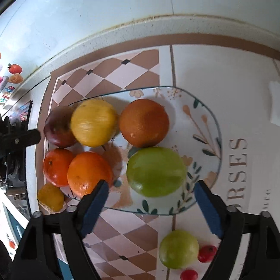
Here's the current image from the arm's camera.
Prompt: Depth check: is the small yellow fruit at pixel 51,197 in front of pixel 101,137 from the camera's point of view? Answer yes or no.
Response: No

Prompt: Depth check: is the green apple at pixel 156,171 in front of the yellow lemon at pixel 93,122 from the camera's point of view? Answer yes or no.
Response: Yes

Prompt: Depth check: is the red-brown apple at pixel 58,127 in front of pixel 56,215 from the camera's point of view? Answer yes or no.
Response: No

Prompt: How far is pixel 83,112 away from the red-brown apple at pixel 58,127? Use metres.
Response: About 0.048 metres apart.

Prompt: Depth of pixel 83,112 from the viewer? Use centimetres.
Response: 14.0 centimetres from the camera.

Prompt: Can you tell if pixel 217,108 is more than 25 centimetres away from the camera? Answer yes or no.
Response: No

